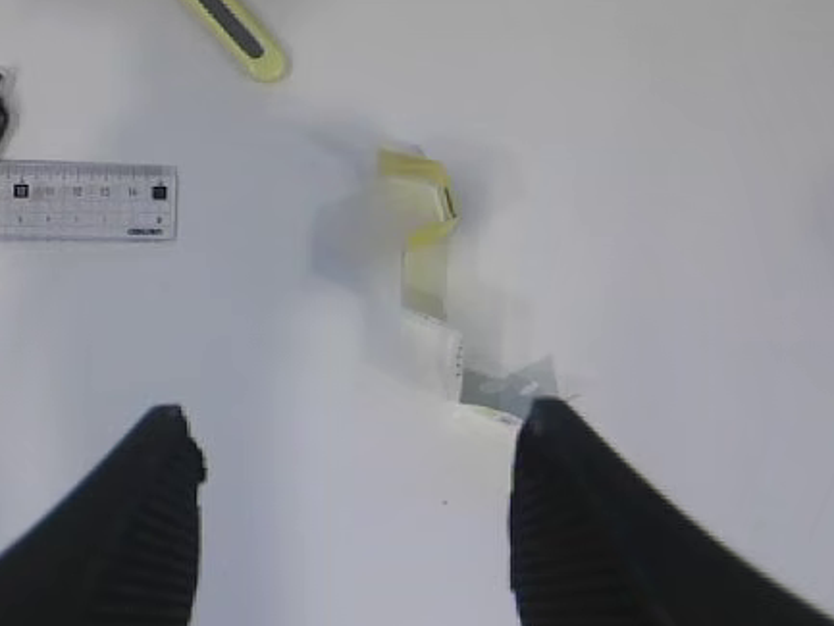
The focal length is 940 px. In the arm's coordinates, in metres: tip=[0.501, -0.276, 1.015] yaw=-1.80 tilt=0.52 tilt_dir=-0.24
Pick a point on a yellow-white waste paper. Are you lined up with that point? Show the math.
Yellow-white waste paper: pixel (442, 287)
Spot straight below the gripper: (336, 356)
Error right in the picture ≈ 0.040 m
Error up in the picture ≈ 0.025 m
Picture right, in the arm's axes = (cos(yaw), sin(yaw)) = (cos(-1.80), sin(-1.80)) = (-0.227, -0.974)
Picture up, in the arm's axes = (-sin(yaw), cos(yaw)) = (0.974, -0.227)
Move = error right × picture right + error up × picture up = 0.040 × (-0.227, -0.974) + 0.025 × (0.974, -0.227) = (0.015, -0.045) m
New position = tip + move = (0.501, -0.276) + (0.015, -0.045) = (0.516, -0.321) m
Distance to move = √(0.015² + (-0.045)²) = 0.047 m
Lined up (within 0.02 m)? 0.047 ≥ 0.02, so no
